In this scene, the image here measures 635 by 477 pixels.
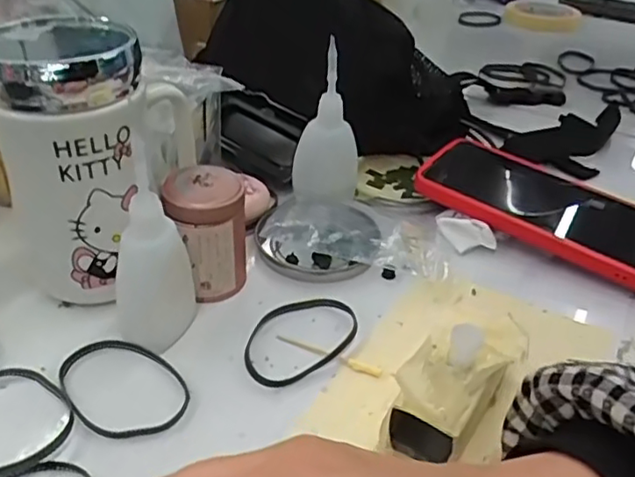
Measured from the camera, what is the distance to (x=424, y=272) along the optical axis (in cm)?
37.6

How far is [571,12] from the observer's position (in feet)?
3.068

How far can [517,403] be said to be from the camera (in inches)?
9.36

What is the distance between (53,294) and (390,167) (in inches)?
10.61

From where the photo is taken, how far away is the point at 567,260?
394mm

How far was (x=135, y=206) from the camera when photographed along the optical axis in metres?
0.295

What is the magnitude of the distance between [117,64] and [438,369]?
0.684ft

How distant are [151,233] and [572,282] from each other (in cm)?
25.7

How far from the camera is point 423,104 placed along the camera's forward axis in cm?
48.3

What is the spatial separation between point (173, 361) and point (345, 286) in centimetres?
11.0

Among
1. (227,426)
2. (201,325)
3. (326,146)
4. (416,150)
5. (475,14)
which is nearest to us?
(227,426)

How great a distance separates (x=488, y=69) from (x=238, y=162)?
1.169ft

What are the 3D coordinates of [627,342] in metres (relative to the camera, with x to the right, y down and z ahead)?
(0.171, 0.057, 0.346)

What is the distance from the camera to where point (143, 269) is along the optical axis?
0.304 m

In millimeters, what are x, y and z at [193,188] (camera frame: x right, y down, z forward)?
(-67, -27, 337)

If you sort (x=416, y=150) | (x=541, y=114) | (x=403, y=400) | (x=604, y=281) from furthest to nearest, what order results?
(x=541, y=114), (x=416, y=150), (x=604, y=281), (x=403, y=400)

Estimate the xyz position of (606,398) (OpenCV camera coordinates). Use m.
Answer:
(0.090, 0.050, 0.195)

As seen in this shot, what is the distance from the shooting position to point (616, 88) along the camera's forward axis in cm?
66.2

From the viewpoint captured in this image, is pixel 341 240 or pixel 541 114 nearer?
pixel 341 240

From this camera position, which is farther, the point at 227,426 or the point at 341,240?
the point at 341,240

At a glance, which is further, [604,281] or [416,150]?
[416,150]

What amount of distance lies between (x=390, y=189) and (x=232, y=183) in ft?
0.546

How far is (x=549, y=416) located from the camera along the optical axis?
0.743 ft
